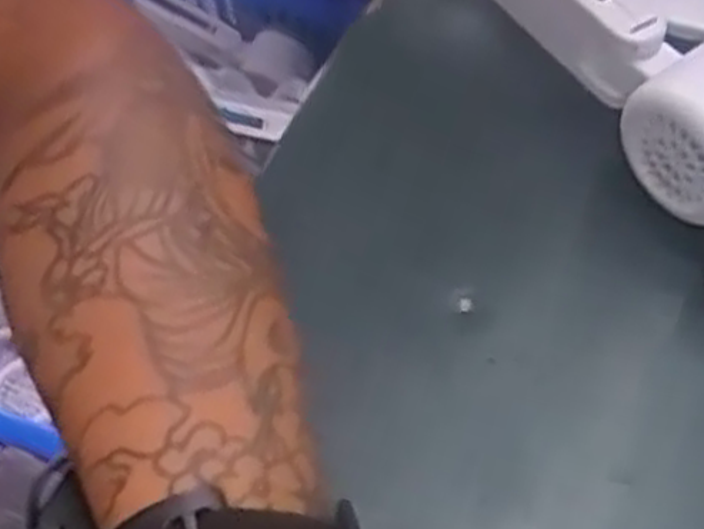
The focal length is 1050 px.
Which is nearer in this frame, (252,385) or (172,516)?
(172,516)

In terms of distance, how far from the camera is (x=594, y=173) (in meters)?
0.397

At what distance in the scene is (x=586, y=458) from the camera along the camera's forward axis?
34.1cm

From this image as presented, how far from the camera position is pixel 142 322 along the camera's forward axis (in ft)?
0.983

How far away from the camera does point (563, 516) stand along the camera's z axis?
33.2 cm

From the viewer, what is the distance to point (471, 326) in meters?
0.373

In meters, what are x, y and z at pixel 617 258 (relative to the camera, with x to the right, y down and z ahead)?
(0.097, -0.002, 0.379)

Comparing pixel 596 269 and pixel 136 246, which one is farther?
pixel 596 269

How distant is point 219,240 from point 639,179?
16.4 cm

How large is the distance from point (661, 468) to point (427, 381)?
0.275 ft

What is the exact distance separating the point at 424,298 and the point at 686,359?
9.6 centimetres

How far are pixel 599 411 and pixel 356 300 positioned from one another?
97 mm

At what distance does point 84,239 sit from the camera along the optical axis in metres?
0.315

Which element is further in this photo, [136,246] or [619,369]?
[619,369]

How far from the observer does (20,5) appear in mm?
331

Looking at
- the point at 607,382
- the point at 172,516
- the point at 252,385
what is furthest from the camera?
the point at 607,382

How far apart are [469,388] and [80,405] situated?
0.129m

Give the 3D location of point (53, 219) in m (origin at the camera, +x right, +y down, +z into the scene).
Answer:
(-0.088, -0.013, 0.322)

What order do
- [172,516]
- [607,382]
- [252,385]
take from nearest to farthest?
1. [172,516]
2. [252,385]
3. [607,382]

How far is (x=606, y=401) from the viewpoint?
0.353 m

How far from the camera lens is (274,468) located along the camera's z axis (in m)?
0.276

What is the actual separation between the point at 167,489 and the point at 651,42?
23.2 cm

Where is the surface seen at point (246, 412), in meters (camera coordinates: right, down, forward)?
(-0.028, 0.039, 0.286)
